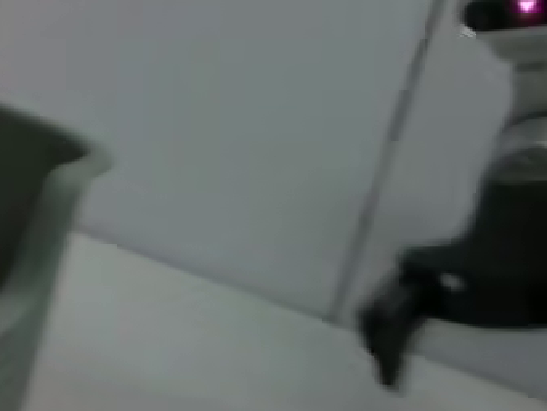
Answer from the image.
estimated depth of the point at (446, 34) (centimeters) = 84.5
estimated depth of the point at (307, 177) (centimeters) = 88.7
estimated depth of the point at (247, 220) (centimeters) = 90.2
